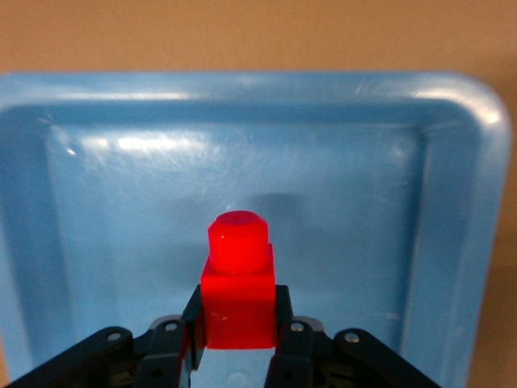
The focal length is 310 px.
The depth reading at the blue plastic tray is 18.3 cm.
